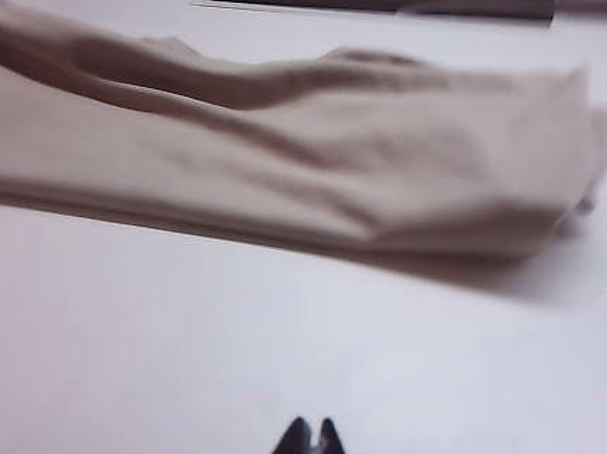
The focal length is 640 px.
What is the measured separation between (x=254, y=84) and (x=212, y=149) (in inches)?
2.71

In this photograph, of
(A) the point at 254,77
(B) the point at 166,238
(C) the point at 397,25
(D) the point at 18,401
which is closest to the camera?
(D) the point at 18,401

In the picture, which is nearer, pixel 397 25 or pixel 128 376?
pixel 128 376

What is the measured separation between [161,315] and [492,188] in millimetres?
177

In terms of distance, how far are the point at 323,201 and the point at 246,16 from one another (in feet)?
1.186

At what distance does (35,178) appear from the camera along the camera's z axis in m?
0.408

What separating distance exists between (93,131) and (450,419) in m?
0.325

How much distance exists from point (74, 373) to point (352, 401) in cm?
12.1

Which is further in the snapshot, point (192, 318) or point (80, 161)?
point (80, 161)

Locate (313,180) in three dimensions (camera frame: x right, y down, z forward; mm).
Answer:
(6, -29, 393)

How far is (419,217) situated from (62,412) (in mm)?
188

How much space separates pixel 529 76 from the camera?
16.92 inches

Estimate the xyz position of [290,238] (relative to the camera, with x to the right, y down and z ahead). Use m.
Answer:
(-0.007, 0.007, 0.360)

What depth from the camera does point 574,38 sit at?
1.932 feet

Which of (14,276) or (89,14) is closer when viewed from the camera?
(14,276)

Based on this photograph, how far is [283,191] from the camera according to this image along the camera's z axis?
39.1 cm

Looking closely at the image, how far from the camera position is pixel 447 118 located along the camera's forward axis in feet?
1.304

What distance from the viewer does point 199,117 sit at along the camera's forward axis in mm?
468

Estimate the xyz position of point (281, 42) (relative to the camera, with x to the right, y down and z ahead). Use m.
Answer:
(-0.021, -0.175, 0.599)

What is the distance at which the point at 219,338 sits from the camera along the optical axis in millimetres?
304

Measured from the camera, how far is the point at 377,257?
1.130 feet

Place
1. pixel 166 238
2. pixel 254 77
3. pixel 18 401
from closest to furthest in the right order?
pixel 18 401, pixel 166 238, pixel 254 77

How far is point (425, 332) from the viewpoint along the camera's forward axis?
30.0 centimetres
